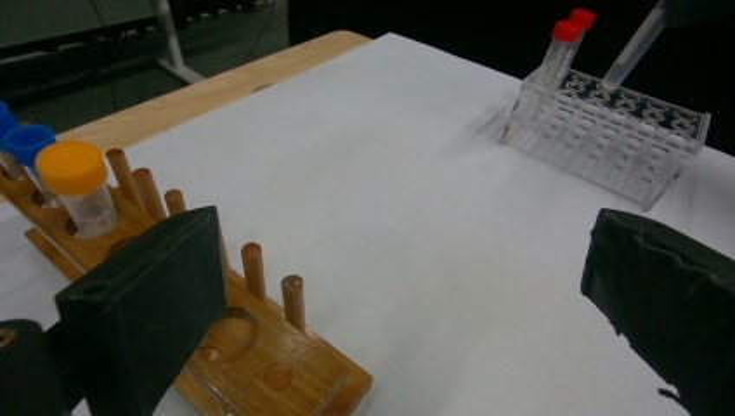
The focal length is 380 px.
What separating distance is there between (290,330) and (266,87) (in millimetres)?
410

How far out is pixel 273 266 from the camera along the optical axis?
26.7 centimetres

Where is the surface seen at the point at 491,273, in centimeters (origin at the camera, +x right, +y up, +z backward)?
(9.3, -4.8, -28.2)

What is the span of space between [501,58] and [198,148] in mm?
955

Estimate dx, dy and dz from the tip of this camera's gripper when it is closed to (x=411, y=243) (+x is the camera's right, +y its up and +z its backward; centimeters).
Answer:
(2.5, -2.0, -18.2)

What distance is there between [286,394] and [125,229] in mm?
108

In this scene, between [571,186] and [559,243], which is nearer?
[559,243]

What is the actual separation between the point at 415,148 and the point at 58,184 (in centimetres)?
30.2

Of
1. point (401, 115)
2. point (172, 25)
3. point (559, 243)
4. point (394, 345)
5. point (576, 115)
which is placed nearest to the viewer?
point (394, 345)

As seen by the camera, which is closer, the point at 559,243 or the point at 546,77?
the point at 559,243

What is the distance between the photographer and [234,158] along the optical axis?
348mm

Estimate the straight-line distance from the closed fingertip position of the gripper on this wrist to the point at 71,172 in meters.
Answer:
0.124

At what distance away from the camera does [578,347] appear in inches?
9.63

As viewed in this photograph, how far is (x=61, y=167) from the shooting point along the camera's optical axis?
0.456 ft

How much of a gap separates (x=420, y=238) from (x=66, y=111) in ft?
5.397

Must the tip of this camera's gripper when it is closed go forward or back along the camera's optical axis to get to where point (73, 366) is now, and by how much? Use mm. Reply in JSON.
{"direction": "back", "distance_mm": 56}

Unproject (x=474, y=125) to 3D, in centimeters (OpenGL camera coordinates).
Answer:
(12.2, 9.5, -43.2)

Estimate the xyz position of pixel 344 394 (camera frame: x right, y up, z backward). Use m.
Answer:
(-0.012, -0.097, -0.196)

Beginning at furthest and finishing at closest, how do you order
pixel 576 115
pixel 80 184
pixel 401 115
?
pixel 401 115 → pixel 576 115 → pixel 80 184

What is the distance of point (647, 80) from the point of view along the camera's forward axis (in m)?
0.874

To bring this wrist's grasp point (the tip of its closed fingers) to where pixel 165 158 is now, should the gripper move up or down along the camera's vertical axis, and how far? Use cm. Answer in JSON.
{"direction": "up", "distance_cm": 5.3}

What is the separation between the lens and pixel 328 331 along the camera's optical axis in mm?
236

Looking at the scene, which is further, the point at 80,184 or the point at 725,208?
the point at 725,208

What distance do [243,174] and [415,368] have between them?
0.217 meters

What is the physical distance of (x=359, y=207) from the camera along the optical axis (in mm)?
319

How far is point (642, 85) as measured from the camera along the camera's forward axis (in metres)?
0.886

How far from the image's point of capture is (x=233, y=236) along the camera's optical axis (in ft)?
0.926
